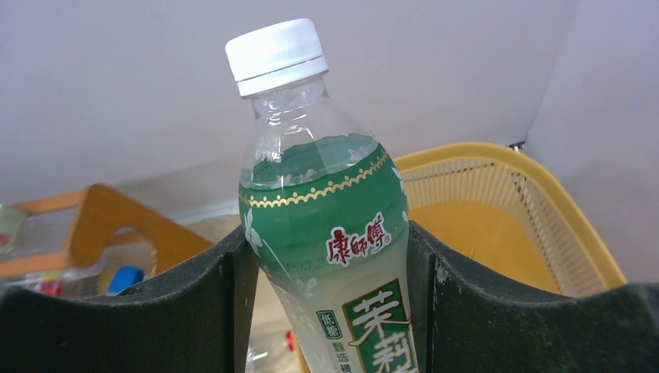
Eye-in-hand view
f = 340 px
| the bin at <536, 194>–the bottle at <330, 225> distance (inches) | 10.9 |
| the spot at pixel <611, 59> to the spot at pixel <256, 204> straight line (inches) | 16.8 |
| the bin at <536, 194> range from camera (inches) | 11.9 |
